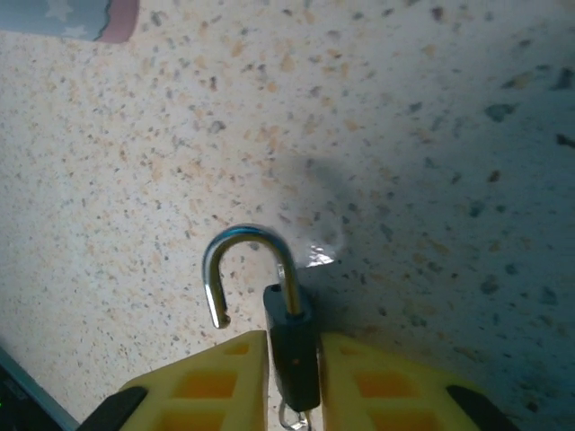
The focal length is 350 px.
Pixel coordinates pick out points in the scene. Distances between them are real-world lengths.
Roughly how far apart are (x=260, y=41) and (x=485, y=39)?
50mm

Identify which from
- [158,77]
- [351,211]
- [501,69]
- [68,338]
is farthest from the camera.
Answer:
[68,338]

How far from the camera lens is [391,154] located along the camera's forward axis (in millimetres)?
76

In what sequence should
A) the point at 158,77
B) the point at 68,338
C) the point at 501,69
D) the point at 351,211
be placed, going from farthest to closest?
the point at 68,338
the point at 158,77
the point at 351,211
the point at 501,69

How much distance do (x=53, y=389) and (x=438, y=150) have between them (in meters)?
0.343

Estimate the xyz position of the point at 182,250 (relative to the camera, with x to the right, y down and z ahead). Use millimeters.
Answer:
(-39, 12, 128)

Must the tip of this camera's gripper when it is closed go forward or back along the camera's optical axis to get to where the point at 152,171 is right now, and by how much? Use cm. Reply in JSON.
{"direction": "forward", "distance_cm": 3.3}

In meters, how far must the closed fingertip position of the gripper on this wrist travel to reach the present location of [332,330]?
0.012

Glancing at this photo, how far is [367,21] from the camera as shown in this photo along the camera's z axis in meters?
0.071

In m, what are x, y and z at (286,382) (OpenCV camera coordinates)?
(-0.001, 0.041, 0.087)

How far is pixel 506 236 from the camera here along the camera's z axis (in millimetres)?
67

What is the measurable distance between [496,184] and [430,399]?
4.1 centimetres

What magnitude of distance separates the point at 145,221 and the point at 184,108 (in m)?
0.052

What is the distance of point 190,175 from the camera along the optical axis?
0.377ft

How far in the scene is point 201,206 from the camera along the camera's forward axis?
0.379 feet

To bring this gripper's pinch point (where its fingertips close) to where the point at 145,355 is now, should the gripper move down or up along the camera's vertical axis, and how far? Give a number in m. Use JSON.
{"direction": "down", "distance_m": 0.031}

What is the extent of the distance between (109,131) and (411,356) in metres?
0.130

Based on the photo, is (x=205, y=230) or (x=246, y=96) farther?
(x=205, y=230)

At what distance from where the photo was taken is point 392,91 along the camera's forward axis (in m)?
0.072

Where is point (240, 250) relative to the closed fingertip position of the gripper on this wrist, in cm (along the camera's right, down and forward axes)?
(-1.7, -2.5, 1.8)

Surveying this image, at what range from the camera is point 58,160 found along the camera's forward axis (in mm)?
166

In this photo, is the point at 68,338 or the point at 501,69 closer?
the point at 501,69

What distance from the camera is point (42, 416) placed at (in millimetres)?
315

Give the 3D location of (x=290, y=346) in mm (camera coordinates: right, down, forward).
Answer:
(0, 30, 83)

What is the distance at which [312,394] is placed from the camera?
0.291ft

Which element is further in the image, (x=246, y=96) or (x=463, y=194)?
(x=246, y=96)

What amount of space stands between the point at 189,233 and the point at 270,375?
0.056 meters
